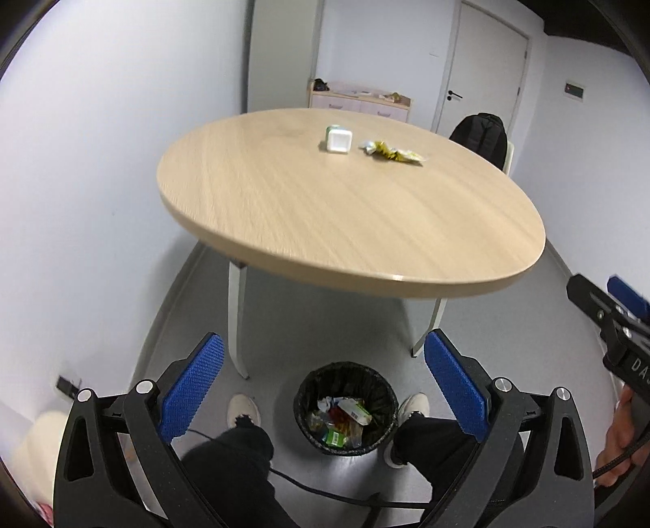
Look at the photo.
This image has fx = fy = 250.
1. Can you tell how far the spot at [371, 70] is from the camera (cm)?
172.3 cm.
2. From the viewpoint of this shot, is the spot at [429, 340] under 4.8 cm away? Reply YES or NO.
NO.
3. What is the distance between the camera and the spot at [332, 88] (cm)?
171.6 cm.
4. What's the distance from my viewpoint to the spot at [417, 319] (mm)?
1061 mm.
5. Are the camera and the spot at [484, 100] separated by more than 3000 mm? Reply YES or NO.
NO.
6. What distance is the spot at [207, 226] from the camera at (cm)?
22.0 cm.
